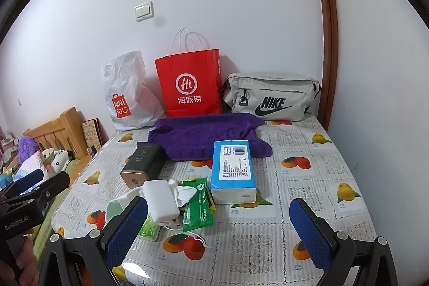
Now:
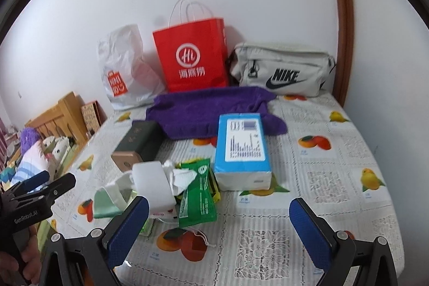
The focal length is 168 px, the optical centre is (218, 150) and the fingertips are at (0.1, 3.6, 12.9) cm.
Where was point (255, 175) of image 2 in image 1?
[243, 191]
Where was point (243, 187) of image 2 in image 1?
[233, 201]
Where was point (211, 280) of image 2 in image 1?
[209, 274]
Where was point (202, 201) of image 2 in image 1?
[202, 211]
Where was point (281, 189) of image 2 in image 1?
[265, 203]
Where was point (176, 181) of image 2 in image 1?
[179, 195]
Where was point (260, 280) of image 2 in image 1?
[249, 274]
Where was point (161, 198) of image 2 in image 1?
[167, 209]
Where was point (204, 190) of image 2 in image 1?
[202, 202]
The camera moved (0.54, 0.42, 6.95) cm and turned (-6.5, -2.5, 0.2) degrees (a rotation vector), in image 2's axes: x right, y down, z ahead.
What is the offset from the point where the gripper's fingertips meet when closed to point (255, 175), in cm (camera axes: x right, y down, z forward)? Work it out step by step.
Match in image 1: (243, 191)
Lens distortion: small
Corrected for the turn = (243, 191) rotated by (6.5, 2.5, -0.2) degrees = (250, 171)
Disparity in x = 250 - 255 = -5 px, too small to triangulate
Estimated depth ≈ 25.5 cm
Right of the camera = (x - centre x) * depth / focal length = (255 - 218) * 25.5 / 168 = 5.6 cm
Down from the camera = (y - centre y) * depth / focal length = (175 - 150) * 25.5 / 168 = 3.8 cm
Offset = (right, down, depth) - fingertips = (5.6, 3.8, 25.5) - (0.1, 3.6, 12.9) = (5.5, 0.2, 12.6) cm
Would closing now pinch that exact spot? no
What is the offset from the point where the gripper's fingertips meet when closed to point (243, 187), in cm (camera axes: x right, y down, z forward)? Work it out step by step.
Match in image 1: (233, 201)
Lens distortion: small
Corrected for the turn = (233, 201) rotated by (6.5, 2.5, -0.2) degrees = (240, 181)
Disparity in y = 181 - 187 = -6 px, too small to triangulate
Estimated depth ≈ 28.0 cm
Right of the camera ≈ 4.1 cm
Down from the camera ≈ 6.4 cm
Offset = (right, down, depth) - fingertips = (4.1, 6.4, 28.0) - (0.1, 3.6, 12.9) = (4.0, 2.8, 15.1) cm
Would closing now pinch that exact spot? no
